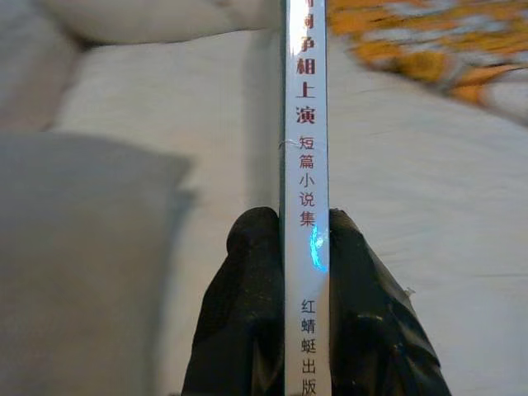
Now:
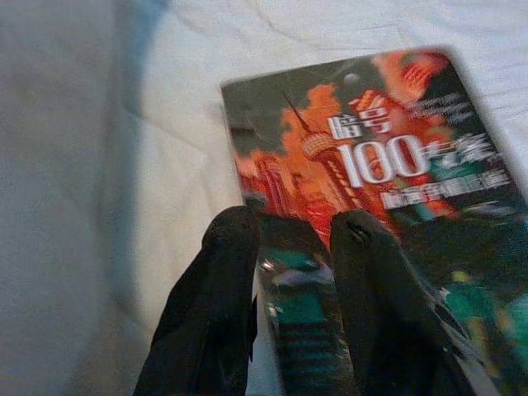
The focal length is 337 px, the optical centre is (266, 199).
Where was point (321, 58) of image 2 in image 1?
hidden
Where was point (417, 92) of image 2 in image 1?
hidden
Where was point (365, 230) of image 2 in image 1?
on the gripper
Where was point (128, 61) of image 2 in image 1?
[172, 227]
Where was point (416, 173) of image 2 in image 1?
hidden
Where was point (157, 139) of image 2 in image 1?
[185, 271]
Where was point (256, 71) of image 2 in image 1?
hidden
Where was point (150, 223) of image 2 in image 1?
[176, 320]
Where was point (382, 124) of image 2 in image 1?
hidden
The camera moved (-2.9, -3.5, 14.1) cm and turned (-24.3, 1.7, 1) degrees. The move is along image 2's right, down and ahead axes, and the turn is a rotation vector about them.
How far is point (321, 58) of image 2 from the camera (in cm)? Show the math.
Same point in image 1: hidden, so can't triangulate
Estimated depth ~ 23.2 cm
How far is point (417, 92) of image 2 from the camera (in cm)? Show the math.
Same point in image 1: hidden, so can't triangulate
Estimated depth ~ 19.7 cm
